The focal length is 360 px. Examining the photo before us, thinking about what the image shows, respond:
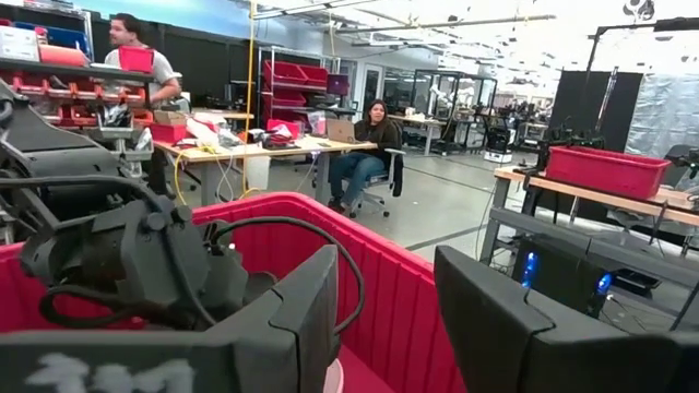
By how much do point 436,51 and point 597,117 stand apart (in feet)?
10.186

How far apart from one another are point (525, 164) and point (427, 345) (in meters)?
2.557

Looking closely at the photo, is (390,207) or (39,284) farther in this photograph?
(390,207)

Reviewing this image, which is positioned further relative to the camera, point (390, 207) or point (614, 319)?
point (390, 207)

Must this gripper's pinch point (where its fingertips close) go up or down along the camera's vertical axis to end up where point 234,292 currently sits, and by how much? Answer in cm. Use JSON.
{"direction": "down", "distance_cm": 6.5}

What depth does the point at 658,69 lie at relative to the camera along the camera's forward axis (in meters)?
3.481

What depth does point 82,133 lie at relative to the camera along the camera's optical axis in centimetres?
179.8

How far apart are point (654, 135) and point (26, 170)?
470.3 centimetres

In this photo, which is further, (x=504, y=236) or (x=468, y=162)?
(x=468, y=162)

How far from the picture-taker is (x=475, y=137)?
21.187 ft

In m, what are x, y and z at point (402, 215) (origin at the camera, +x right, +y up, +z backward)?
(0.548, -0.173, -3.766)

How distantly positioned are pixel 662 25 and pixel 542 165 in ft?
3.731

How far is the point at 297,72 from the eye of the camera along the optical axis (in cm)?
508.3

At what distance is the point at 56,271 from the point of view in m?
0.263

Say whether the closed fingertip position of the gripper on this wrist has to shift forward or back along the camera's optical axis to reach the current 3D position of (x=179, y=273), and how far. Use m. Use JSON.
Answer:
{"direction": "forward", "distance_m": 0.147}

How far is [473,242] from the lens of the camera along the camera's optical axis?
10.608 feet

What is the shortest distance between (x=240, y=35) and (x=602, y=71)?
4464 mm

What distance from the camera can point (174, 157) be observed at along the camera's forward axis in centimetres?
223.1

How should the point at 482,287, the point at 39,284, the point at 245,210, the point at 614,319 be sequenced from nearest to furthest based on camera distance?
the point at 482,287, the point at 39,284, the point at 245,210, the point at 614,319

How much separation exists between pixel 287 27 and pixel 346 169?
3.325m

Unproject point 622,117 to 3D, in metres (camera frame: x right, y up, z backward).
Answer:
(2.846, 0.861, -3.678)

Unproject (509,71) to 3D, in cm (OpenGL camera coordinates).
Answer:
(268.8, 216.6, -596.3)

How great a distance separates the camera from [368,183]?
339.3cm

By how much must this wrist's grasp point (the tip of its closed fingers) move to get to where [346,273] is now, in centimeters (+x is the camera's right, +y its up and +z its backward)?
(-1.6, -8.8, -40.0)

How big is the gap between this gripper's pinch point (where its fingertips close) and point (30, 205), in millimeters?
267

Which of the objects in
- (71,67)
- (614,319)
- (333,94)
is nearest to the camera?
(71,67)

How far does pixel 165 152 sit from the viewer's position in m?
2.258
